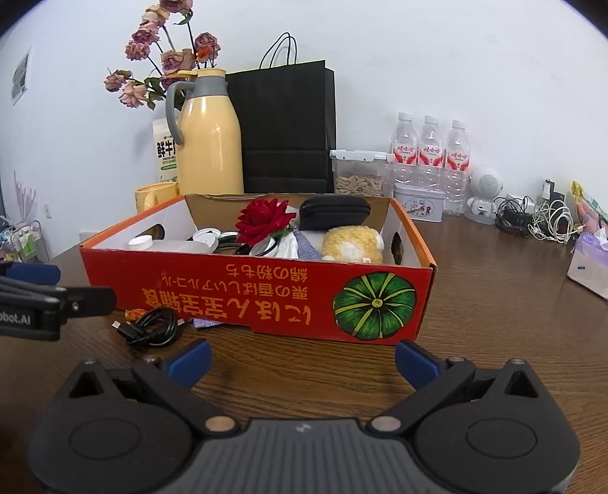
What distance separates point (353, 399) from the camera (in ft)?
0.548

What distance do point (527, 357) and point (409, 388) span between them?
125mm

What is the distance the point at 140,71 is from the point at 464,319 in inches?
43.24

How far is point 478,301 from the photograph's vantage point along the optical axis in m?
0.263

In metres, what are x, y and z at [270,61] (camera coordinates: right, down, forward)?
(-0.085, -0.543, 0.565)

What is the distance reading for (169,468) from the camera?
3.7 cm

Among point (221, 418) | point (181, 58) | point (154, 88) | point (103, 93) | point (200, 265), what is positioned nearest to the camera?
point (221, 418)

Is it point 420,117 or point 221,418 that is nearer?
point 221,418

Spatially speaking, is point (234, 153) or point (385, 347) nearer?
point (385, 347)

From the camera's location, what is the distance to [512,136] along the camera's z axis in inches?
19.06

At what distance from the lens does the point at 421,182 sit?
0.563 m

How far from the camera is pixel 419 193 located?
1.665ft

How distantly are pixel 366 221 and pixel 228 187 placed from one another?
0.941ft

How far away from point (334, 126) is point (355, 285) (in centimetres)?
50.8

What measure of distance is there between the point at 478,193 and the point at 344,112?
0.368 meters

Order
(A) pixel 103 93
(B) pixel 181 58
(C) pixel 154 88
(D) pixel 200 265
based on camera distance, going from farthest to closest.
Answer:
(A) pixel 103 93, (C) pixel 154 88, (B) pixel 181 58, (D) pixel 200 265

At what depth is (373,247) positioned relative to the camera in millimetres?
231

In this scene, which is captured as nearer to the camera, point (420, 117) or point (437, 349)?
point (437, 349)

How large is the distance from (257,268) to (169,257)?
7.2 centimetres

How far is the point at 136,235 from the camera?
308 millimetres

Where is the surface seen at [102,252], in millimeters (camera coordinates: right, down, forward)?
(-187, -21, 214)

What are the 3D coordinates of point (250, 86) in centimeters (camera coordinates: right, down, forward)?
(-12.1, -42.6, 52.8)

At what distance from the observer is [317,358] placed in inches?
7.95
